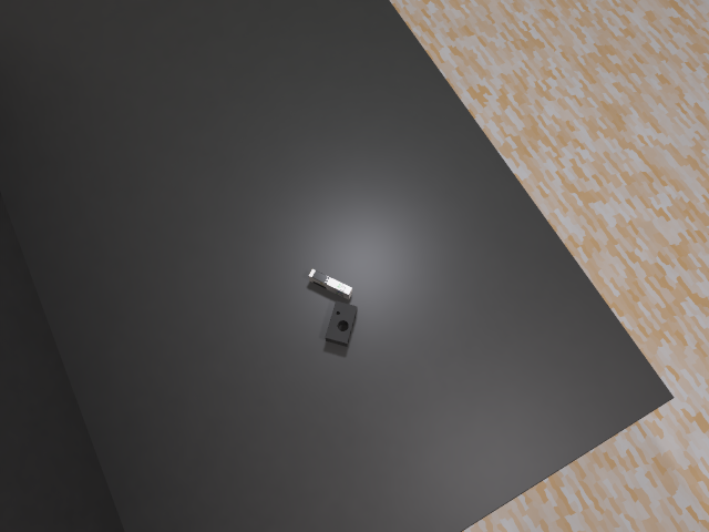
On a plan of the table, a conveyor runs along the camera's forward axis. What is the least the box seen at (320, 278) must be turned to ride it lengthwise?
65 degrees.
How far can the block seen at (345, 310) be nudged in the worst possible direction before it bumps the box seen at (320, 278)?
0.02 m.
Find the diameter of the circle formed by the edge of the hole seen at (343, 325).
0.02 m.
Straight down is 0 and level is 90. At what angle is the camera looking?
18 degrees.
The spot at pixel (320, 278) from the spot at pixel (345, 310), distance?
0.09 m.
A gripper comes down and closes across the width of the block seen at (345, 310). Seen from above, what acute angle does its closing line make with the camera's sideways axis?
14 degrees.
